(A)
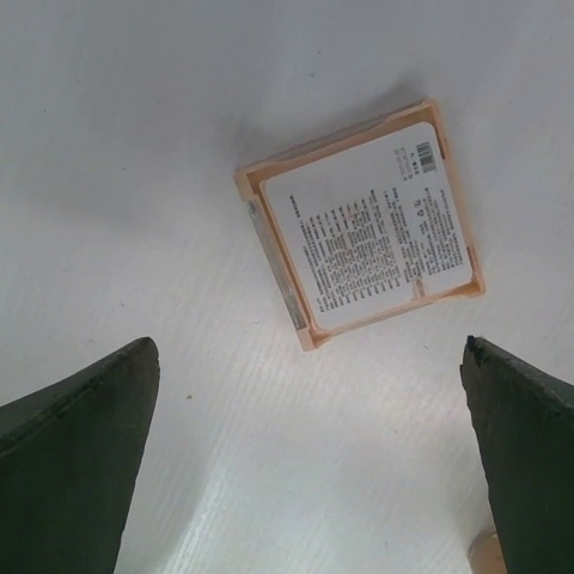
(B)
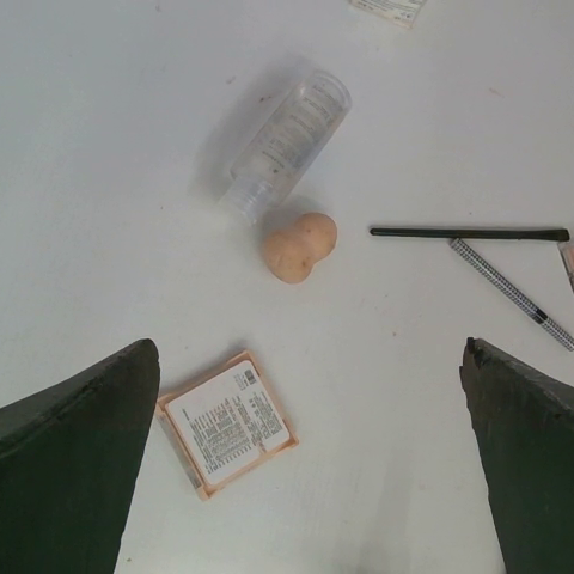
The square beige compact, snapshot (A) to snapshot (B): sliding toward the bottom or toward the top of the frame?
toward the bottom
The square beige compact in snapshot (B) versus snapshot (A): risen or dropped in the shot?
dropped
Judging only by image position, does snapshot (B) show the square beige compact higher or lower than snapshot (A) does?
lower
